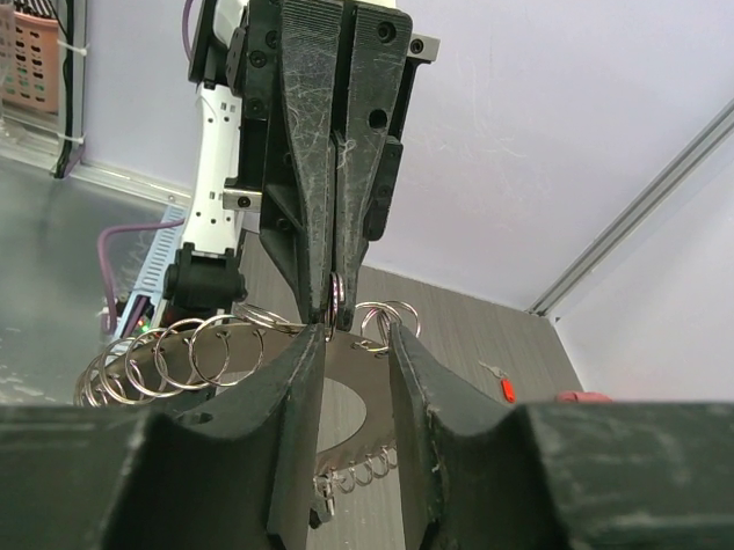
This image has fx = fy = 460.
Work out how far the point at [184, 313] is from the camera's viewpoint. Give it in inches. Round it. Answer: 22
Work out how far the point at [522, 41] is from the camera's viewpoint. Give it in inches. Round it. Answer: 28
Work out how far the point at [133, 329] is from the camera's viewpoint. Give it in inches. Round it. Answer: 23
Work out how far the point at [322, 281] is from the camera's viewpoint. Give it in inches. Round it. Answer: 6
Work out how far the point at [79, 156] is from the camera's viewpoint. Give it in inches. Round it. Answer: 29
Work out how far the point at [255, 262] is from the camera's viewpoint. Give it in inches. Round it. Answer: 31
